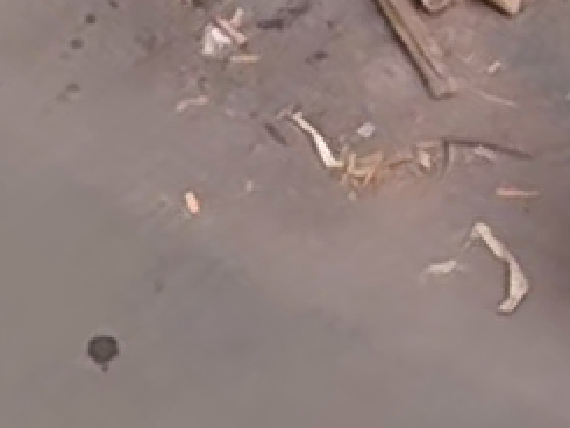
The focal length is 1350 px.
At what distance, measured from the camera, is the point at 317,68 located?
4.687 ft

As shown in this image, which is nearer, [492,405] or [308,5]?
[492,405]

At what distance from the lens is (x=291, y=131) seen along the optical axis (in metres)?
1.41

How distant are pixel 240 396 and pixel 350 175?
0.26 meters

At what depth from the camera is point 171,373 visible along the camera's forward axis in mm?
1304

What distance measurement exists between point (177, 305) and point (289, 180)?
6.81 inches

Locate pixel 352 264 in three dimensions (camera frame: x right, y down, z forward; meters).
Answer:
(0.067, 0.050, 1.344)

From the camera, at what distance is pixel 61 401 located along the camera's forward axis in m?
1.31

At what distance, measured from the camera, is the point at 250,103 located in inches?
56.30

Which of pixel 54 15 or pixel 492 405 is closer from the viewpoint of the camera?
pixel 492 405

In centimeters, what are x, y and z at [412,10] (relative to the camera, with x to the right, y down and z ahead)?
(13.3, -21.2, 140.7)

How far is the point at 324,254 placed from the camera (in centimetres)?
135.2

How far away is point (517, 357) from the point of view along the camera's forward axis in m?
1.28

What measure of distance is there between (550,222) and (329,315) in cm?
23.9

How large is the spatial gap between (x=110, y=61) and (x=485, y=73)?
39.4cm

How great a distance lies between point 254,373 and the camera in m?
1.30

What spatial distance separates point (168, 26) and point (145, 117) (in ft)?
0.35

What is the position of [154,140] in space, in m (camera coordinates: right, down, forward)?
(-0.130, -0.075, 1.421)

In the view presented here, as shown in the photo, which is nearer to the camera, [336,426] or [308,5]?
[336,426]

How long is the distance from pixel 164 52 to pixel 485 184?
370 mm

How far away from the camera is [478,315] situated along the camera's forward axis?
4.294 feet
